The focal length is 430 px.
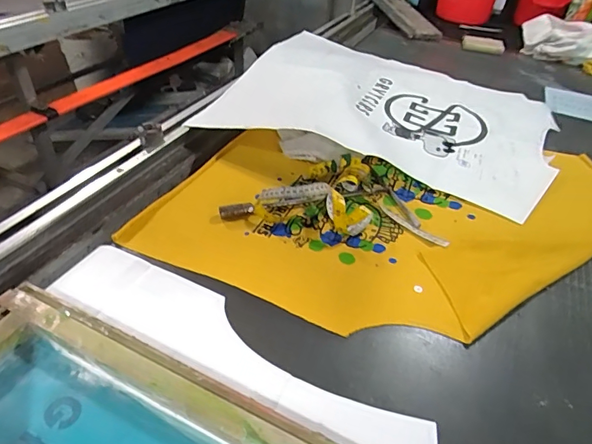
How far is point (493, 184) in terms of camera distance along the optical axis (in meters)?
0.727

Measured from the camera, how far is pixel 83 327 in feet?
1.493

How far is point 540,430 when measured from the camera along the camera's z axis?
0.426m

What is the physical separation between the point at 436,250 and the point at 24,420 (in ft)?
1.687

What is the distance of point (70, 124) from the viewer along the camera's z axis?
2197 mm

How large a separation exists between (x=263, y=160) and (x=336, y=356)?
0.391 m

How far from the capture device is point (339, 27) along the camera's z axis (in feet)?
4.420

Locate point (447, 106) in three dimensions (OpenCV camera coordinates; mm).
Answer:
(326, -249, 921)

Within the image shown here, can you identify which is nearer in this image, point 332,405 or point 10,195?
point 332,405

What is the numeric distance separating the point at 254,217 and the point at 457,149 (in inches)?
16.39

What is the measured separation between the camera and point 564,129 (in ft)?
2.944

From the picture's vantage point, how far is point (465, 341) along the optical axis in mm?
493

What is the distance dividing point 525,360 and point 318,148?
1.440 ft

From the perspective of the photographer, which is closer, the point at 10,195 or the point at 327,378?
the point at 327,378

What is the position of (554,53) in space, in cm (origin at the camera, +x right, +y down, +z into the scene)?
(68.9, -45.0, 114.0)

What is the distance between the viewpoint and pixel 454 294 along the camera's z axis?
1.788 ft

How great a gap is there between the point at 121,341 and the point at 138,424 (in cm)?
8.6

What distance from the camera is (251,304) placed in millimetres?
524

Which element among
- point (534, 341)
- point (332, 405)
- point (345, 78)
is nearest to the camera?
point (332, 405)

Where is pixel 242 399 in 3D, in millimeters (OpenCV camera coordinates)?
(-52, 170, 409)

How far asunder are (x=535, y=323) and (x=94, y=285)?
54.9 cm

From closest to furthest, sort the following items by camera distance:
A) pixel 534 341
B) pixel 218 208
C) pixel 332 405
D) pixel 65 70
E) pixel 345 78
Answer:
pixel 332 405 < pixel 534 341 < pixel 218 208 < pixel 345 78 < pixel 65 70

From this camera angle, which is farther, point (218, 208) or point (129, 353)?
point (218, 208)
